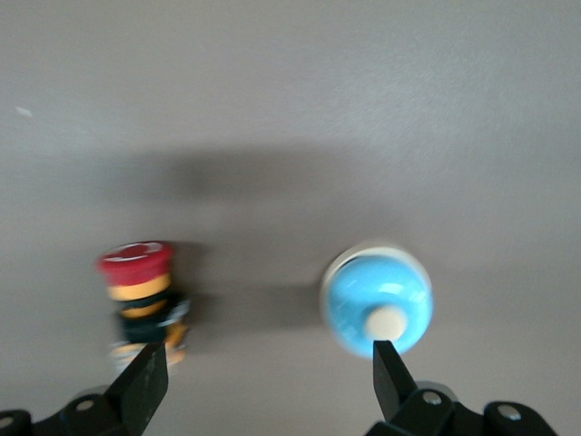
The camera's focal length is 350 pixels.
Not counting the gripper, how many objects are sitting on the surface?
There are two objects on the surface.

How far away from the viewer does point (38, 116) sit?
~0.207 m

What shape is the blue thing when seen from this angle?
Round, like a dome

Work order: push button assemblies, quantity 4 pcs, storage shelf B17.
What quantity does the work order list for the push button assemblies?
The work order lists 4 pcs.

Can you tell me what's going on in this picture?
Two dark gripper fingers reach in over a plain grey surface that holds a shiny blue domed object with a pale knob and a blurry red-topped object with yellow and dark bands.

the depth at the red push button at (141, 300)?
~0.199 m

